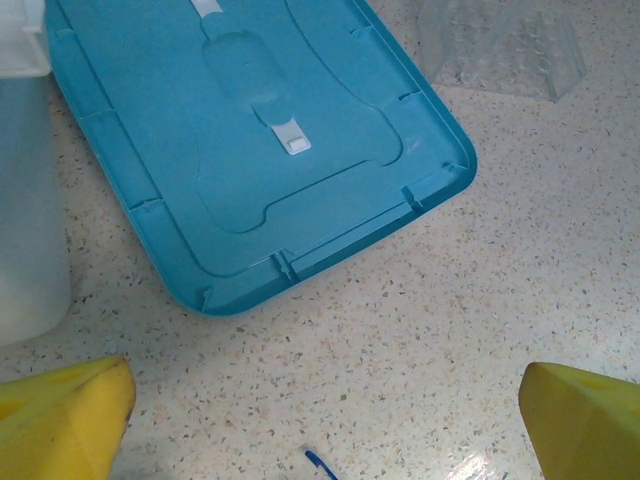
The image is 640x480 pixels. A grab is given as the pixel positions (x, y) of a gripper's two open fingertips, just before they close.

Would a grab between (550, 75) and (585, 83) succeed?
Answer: Yes

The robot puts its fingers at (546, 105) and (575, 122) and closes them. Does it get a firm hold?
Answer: No

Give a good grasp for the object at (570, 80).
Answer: [[545, 59], [595, 85]]

